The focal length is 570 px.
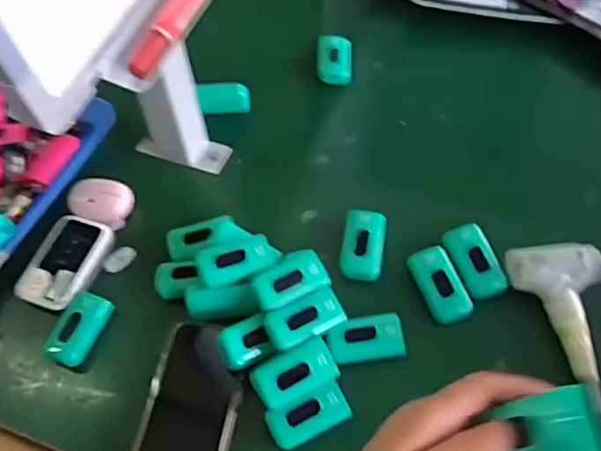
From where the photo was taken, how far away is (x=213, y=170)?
0.64 meters

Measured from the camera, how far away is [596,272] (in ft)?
1.67

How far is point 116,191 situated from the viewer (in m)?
0.61

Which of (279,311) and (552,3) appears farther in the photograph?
(552,3)

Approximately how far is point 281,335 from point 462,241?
0.20 metres

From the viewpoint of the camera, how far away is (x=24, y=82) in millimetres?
344

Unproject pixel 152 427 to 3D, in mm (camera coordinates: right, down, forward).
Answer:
(-125, 171, 486)

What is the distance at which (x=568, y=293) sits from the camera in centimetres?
50.5

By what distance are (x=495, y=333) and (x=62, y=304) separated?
398 mm

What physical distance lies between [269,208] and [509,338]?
388 millimetres

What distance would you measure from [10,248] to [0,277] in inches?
1.17

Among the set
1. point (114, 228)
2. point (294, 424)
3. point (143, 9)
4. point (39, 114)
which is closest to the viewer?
point (39, 114)

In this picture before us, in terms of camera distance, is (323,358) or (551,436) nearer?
(551,436)

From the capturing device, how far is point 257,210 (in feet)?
2.56

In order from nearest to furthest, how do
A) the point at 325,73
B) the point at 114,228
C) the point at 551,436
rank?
the point at 551,436 < the point at 114,228 < the point at 325,73

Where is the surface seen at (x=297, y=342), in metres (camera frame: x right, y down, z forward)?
(-0.003, 0.098, 0.478)

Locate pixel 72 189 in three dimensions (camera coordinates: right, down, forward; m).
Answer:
(-0.242, -0.038, 0.610)

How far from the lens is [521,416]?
28.0 centimetres

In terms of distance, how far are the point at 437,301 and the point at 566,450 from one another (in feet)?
0.85

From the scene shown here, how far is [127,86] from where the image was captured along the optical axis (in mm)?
414

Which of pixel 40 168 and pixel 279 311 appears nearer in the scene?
pixel 279 311

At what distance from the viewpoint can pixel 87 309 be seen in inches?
20.93

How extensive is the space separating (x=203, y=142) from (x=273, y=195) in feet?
0.62
